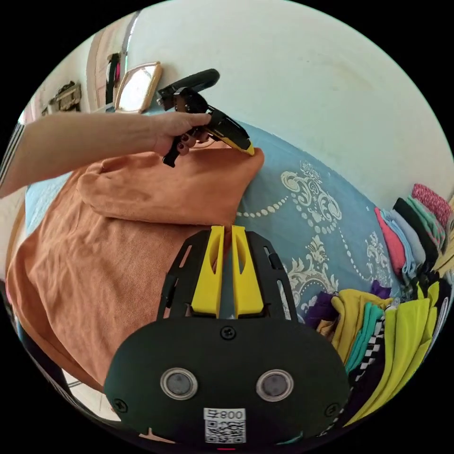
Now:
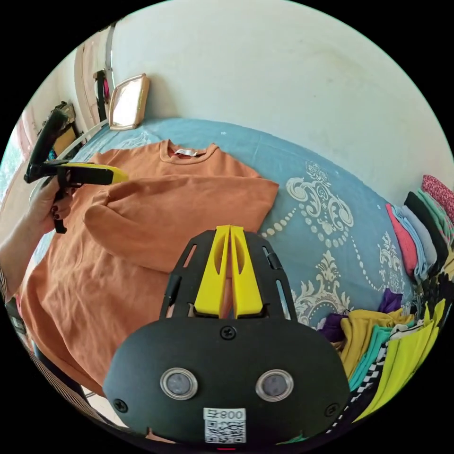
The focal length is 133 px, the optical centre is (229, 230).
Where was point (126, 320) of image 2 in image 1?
[116, 287]
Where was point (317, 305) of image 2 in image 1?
[307, 282]
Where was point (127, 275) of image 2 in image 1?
[123, 240]
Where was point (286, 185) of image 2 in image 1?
[281, 176]
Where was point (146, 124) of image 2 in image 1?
[151, 111]
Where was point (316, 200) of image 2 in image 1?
[307, 192]
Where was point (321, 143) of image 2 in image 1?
[316, 145]
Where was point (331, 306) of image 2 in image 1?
[321, 285]
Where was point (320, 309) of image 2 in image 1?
[311, 286]
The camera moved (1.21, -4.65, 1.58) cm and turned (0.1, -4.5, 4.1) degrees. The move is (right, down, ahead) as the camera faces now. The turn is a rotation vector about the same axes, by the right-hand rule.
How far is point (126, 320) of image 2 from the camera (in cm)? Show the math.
Match in image 1: (116, 287)
Lens distortion: too large to triangulate
Estimated depth ≈ 14.3 cm
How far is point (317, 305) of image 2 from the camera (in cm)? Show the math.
Match in image 1: (307, 282)
Lens distortion: too large to triangulate
Estimated depth ≈ 18.4 cm
